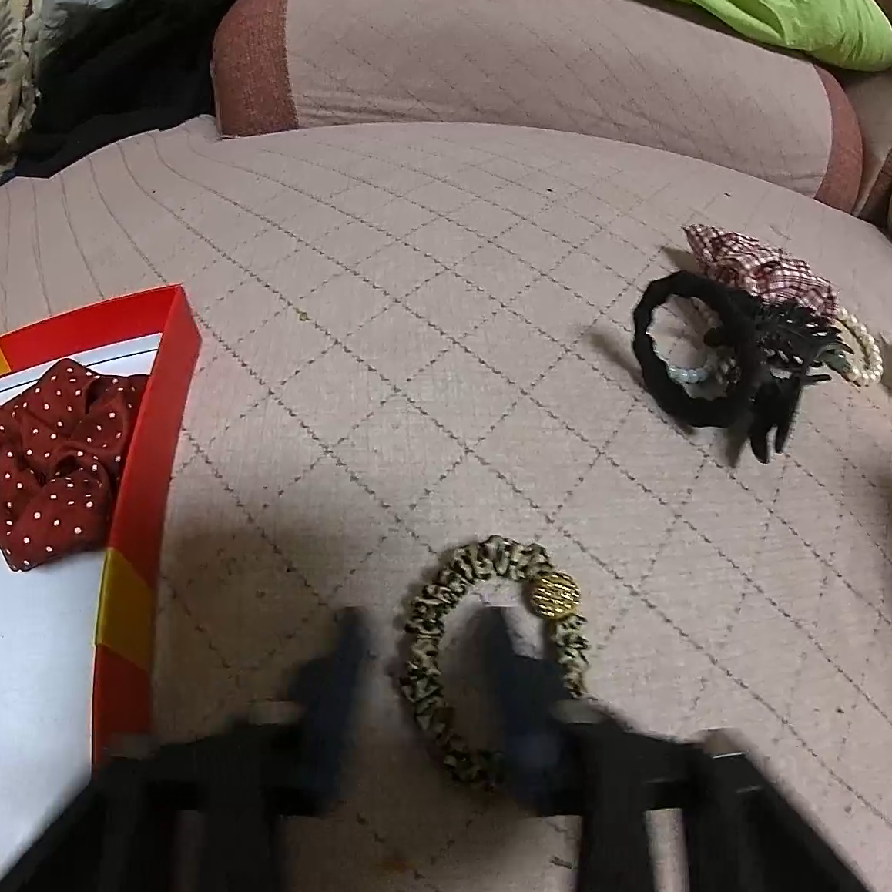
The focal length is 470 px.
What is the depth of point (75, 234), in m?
0.246
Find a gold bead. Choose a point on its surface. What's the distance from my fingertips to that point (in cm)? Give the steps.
Where the fingertips would meet: pixel (427, 623), depth ≈ 13.1 cm
Gold bead: pixel (553, 591), depth ≈ 12.8 cm
Ahead = object depth - fingertip depth = 12.8 - 13.1 = -0.3 cm
Right of the fingertips ≈ 3.5 cm
Down from the fingertips ≈ -0.9 cm
Total distance = √(ahead² + right² + down²) = √((-0.3)² + 3.5² + (-0.9)²) = 3.6 cm
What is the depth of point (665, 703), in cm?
11.4
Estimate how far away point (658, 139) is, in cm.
34.7
